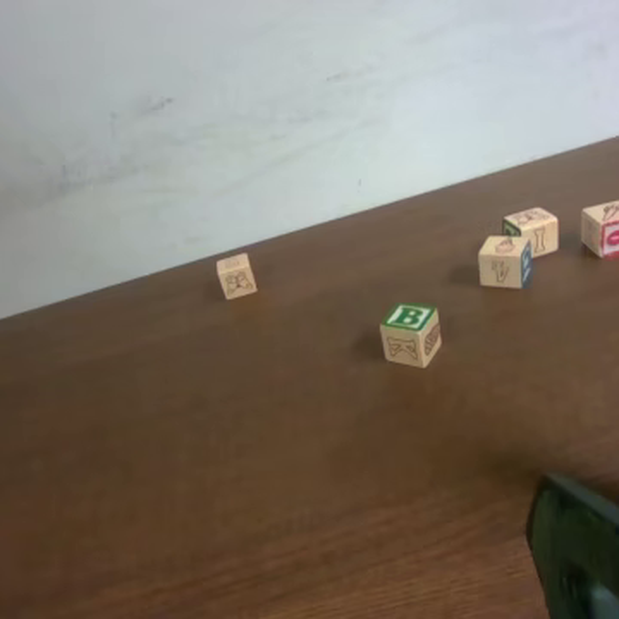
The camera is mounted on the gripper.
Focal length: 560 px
Which direction and how far sideways to align the fingertips with the butterfly block at x=408, y=327? Round it. Say it as you would aloud. right: ten centimetres
What is the forward (approach-axis) distance from the jaw tips to the butterfly block at x=408, y=327? Round it. Say it as you would aloud. twenty-six centimetres
